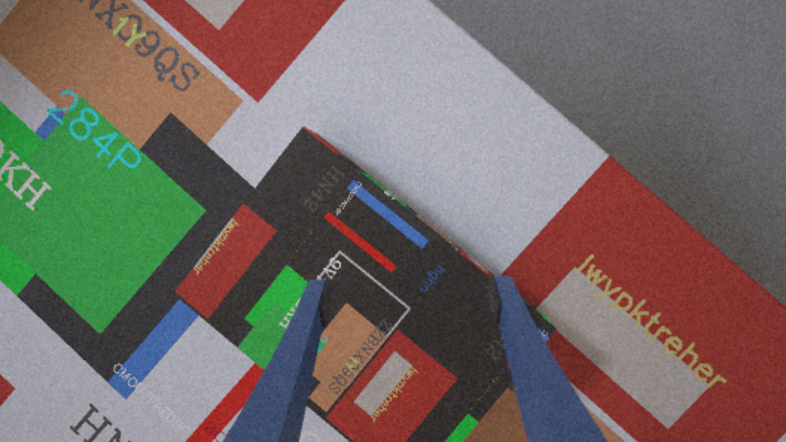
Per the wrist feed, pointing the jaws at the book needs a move down.
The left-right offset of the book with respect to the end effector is 1.3 cm left.
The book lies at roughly 25.0 cm from the camera.
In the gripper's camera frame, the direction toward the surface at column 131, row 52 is up.
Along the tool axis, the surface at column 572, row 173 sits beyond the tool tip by 13.2 cm.
